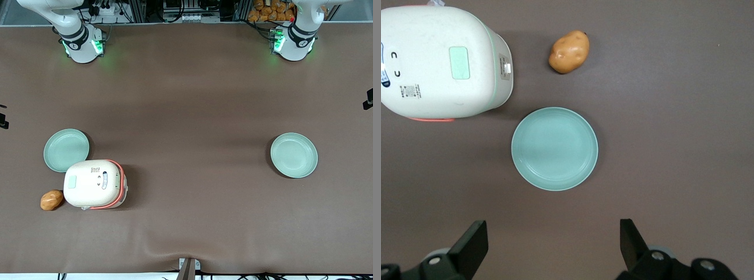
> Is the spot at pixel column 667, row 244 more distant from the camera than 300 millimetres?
yes
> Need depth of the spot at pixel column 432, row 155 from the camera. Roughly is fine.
542 millimetres
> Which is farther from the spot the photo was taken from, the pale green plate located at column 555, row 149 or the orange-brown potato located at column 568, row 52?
the pale green plate
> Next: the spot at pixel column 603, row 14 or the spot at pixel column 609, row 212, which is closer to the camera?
the spot at pixel column 603, row 14
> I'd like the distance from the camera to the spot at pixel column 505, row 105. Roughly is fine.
513 millimetres
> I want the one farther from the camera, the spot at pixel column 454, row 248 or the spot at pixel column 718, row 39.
the spot at pixel column 718, row 39
